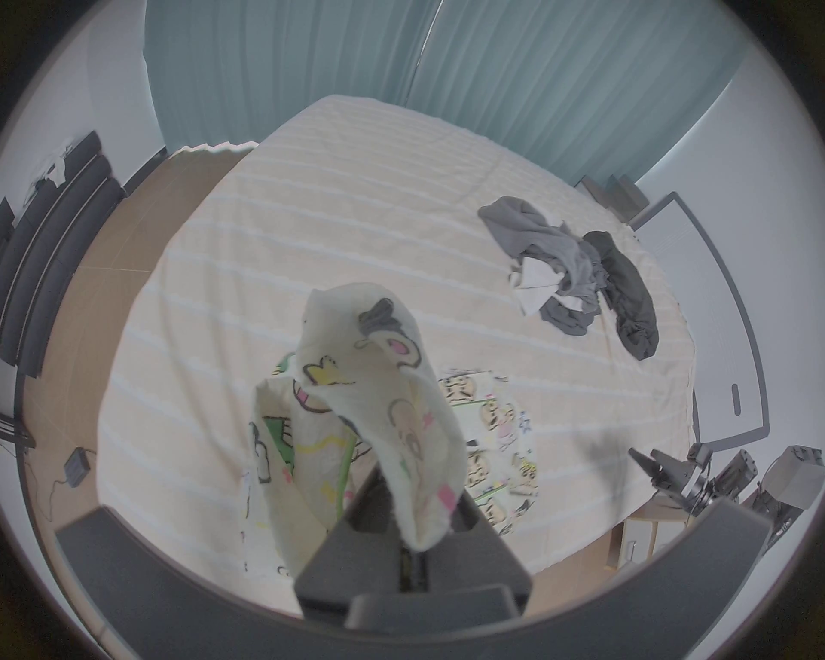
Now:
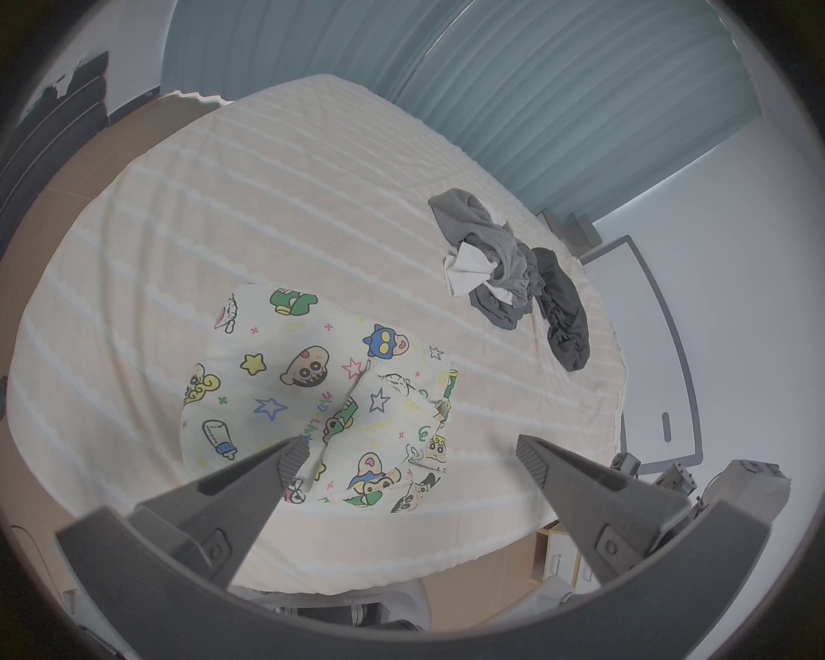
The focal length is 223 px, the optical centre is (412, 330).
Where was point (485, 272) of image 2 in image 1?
[552, 284]
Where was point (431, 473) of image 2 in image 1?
[526, 500]
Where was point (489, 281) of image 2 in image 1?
[557, 292]
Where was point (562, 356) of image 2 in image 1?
[633, 348]
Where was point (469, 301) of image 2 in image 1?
[540, 317]
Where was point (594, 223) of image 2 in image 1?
[637, 183]
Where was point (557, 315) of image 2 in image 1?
[624, 304]
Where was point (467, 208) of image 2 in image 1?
[521, 215]
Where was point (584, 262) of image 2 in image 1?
[635, 227]
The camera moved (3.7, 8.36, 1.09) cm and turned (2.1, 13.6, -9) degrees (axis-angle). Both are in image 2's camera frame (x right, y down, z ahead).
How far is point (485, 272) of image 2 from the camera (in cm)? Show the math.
Same point in image 1: (552, 284)
Lens distortion: too large to triangulate
Estimated depth ≈ 44.9 cm
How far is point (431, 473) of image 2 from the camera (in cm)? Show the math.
Same point in image 1: (526, 500)
Lens distortion: too large to triangulate
Estimated depth ≈ 25.5 cm
